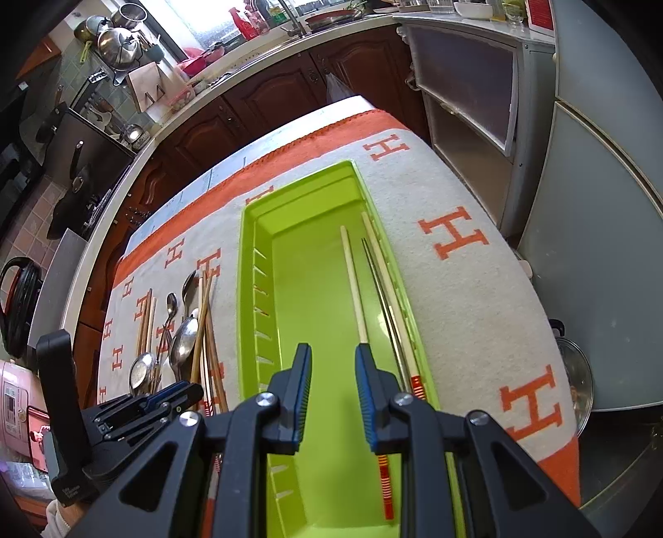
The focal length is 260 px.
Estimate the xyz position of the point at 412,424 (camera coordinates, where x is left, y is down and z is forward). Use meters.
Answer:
(-0.024, 0.043, 0.066)

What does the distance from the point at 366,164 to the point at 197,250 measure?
0.837 ft

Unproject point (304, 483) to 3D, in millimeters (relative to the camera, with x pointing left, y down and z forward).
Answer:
(21, 146, 143)

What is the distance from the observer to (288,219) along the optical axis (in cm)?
25.2

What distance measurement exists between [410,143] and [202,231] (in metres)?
0.311

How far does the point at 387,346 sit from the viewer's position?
0.559 feet

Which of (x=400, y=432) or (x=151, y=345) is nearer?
(x=400, y=432)

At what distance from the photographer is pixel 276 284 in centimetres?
23.3

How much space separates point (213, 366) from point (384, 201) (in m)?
0.233

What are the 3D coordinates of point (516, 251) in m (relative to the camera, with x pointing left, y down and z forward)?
(-0.583, -0.105, 0.650)

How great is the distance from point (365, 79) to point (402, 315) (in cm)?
102.4

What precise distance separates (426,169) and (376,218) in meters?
0.123

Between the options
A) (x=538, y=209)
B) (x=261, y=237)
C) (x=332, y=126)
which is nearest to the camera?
(x=261, y=237)

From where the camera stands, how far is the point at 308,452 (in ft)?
0.508

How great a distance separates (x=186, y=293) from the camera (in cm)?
28.2

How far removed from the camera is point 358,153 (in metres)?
0.285

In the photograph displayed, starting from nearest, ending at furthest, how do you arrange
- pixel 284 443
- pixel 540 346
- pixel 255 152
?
pixel 284 443 < pixel 540 346 < pixel 255 152

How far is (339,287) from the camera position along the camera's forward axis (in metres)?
0.207

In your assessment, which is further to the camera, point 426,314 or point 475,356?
point 426,314

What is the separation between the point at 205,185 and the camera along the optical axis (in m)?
0.426

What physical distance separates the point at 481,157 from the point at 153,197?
3.761ft

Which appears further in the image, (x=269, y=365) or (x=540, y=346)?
(x=269, y=365)

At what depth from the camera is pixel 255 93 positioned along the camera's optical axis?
735 millimetres
